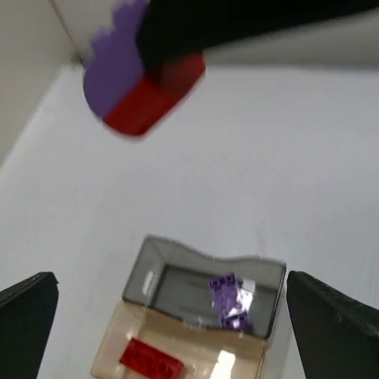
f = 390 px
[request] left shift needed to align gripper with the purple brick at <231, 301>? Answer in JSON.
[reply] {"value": false}
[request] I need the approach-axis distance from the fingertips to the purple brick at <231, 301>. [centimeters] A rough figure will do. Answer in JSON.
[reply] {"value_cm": 13}
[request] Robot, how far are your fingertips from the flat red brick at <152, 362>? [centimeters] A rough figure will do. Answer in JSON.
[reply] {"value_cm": 29}
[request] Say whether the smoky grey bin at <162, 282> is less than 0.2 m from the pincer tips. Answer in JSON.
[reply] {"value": false}
